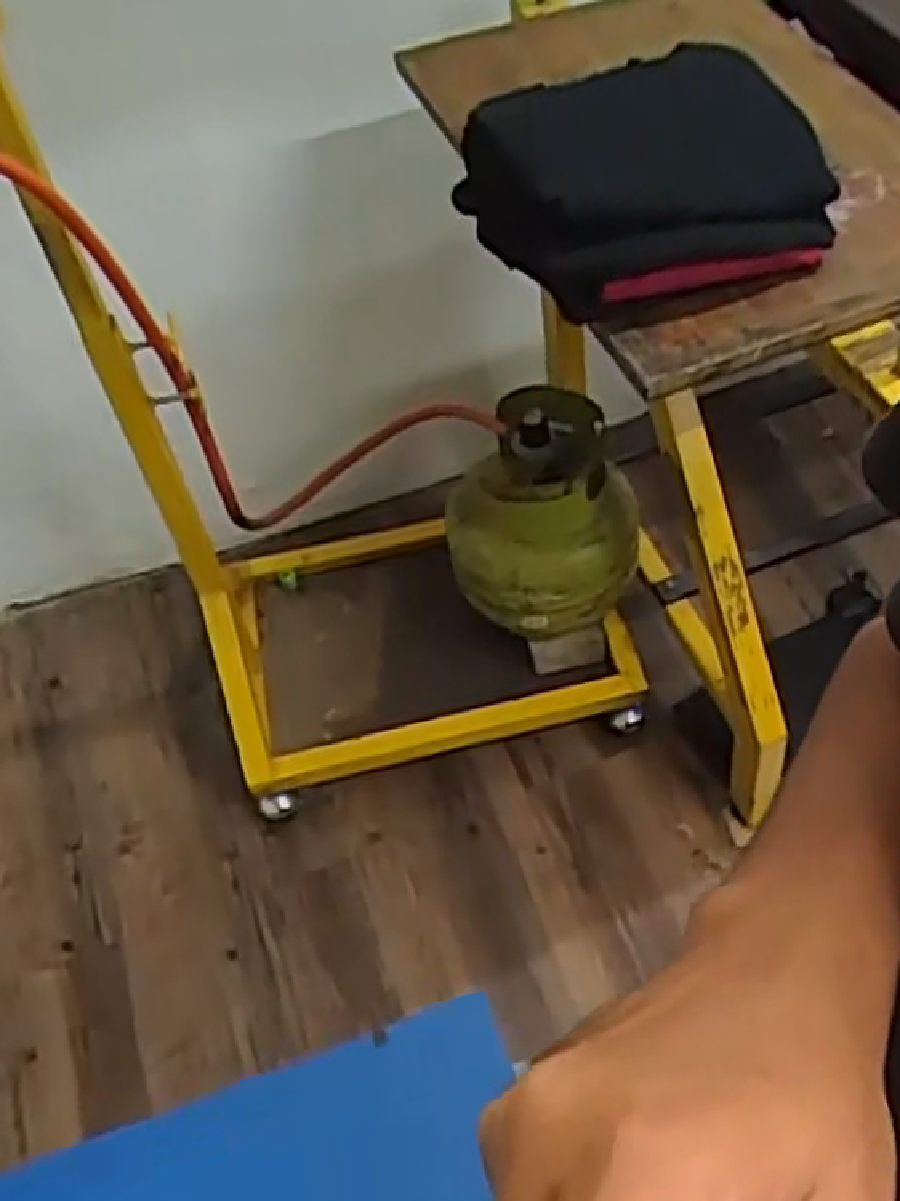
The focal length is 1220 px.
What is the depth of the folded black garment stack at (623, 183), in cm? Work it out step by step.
Edges: (478, 235), (819, 140)
Physical size ≈ 30.9 cm
Apparent size = √((819 - 478)² + (235 - 140)²) = 354 px
Distance from the camera = focal length · physical size / apparent size = 1220 · 30.9 / 354 = 106.5 cm
